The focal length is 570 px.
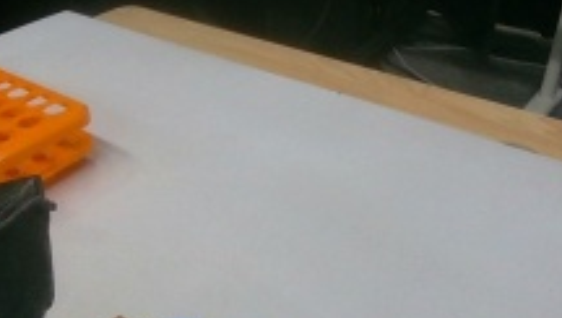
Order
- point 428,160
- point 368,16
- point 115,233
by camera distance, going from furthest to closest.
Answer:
point 368,16, point 428,160, point 115,233

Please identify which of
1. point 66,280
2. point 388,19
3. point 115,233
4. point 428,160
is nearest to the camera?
point 66,280

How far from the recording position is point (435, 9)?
7.194ft

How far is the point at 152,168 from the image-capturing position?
16.50 inches

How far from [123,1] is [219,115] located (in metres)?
1.300

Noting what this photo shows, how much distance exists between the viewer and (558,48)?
162.9 centimetres

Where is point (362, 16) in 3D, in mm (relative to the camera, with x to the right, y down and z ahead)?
(259, -450, 1808)

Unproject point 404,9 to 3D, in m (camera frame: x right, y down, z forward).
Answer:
(0.447, -0.543, 2.067)

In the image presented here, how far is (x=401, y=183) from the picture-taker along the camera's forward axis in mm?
400

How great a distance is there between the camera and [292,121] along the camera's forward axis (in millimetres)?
472

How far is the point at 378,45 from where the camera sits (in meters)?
1.976

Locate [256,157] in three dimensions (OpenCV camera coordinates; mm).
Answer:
(-19, -1, 430)

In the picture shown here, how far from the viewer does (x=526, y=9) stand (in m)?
2.103

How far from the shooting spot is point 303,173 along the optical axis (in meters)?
0.412

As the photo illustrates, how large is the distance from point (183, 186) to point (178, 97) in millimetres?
135

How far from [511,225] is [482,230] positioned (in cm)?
1.9

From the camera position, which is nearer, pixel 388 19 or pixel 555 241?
pixel 555 241

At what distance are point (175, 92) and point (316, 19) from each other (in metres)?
1.208

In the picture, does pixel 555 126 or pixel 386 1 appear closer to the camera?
pixel 555 126

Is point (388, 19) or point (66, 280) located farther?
point (388, 19)

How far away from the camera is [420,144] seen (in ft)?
1.441

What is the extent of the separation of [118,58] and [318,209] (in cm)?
31.5

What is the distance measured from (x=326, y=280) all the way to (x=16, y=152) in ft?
0.694
